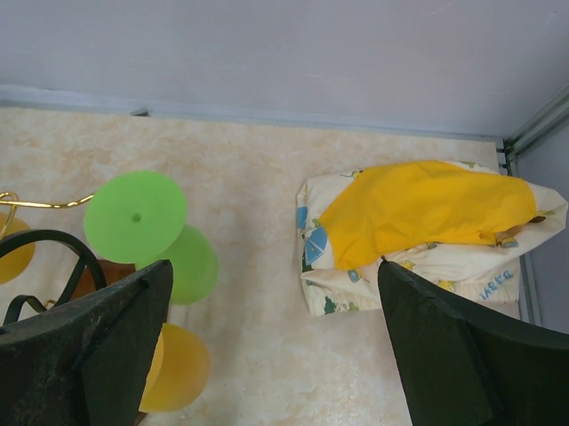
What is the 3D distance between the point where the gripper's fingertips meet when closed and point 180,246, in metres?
0.199

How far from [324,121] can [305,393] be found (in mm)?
413

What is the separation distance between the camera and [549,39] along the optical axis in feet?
1.354

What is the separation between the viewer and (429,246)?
18.18 inches

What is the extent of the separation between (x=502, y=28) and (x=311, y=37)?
225 mm

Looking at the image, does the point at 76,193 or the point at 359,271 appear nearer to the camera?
the point at 359,271

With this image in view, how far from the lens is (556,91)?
490 mm

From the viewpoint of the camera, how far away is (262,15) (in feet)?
1.366

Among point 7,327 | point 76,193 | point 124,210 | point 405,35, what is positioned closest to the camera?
point 7,327

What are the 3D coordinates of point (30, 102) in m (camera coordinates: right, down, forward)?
(-0.431, -0.193, 0.585)

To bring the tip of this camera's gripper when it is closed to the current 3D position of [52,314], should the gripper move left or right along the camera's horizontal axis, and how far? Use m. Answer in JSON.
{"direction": "left", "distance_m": 0.054}

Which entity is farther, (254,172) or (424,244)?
(254,172)

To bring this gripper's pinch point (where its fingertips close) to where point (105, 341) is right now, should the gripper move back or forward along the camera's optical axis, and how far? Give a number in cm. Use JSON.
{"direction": "back", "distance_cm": 5.7}

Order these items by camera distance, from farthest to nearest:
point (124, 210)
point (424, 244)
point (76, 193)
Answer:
point (76, 193) > point (424, 244) > point (124, 210)

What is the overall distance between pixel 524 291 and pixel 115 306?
584mm

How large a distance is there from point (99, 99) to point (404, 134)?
519 millimetres

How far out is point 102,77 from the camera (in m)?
0.543

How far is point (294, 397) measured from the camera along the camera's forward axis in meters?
0.445

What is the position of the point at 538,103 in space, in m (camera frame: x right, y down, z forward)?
(0.380, -0.168, 0.515)

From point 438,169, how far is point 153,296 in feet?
1.566

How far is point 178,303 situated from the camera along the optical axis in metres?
0.378

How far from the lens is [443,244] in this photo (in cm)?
45.7

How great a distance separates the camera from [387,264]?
0.138 m

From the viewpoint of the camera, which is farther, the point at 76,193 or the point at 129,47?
the point at 76,193

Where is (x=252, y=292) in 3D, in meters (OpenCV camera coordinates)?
(-0.044, 0.107, 0.488)

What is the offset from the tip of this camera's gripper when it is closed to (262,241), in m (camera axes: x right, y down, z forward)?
(-0.028, 0.018, 0.362)
